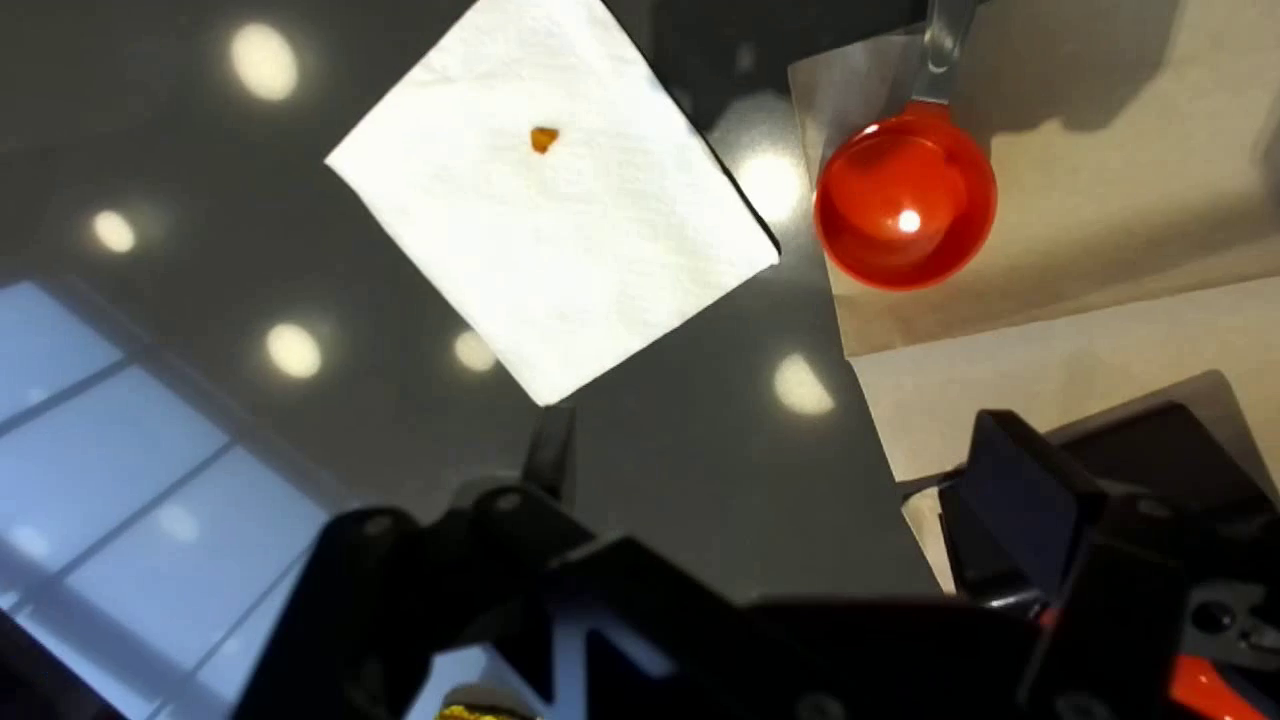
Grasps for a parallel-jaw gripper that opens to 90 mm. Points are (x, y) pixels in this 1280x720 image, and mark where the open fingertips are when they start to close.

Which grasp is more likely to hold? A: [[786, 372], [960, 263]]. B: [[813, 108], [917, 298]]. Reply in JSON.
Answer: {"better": "B", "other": "finger_hits_object"}

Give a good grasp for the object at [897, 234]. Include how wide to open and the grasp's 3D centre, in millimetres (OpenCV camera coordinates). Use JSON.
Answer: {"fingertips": [[793, 223], [1013, 145]], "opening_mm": 84, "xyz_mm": [100, -68, 286]}

